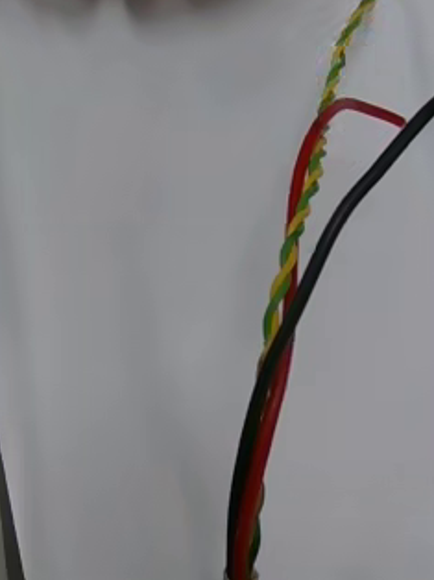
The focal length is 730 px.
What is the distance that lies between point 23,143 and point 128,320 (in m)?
0.045

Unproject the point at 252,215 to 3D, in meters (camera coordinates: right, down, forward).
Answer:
(0.008, -0.016, 0.160)

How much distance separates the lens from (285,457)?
16.6cm

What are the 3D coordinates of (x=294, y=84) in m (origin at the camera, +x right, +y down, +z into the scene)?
(0.016, -0.043, 0.156)

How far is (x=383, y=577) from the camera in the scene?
168 millimetres

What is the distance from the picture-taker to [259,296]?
162mm

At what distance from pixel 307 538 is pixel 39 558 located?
6.6cm

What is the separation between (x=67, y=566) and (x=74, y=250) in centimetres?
7.7

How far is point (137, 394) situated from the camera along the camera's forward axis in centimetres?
16.8

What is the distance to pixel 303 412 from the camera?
0.165 metres

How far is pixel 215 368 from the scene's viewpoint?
6.51 inches

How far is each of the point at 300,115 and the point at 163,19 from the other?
0.114ft

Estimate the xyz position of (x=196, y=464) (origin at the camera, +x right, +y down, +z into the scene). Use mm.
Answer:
(-5, 41, 169)

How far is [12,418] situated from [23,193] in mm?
52

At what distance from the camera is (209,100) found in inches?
6.23

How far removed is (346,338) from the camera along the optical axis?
16.2cm

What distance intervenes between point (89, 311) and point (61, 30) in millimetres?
60

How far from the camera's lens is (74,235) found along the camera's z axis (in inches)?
6.48
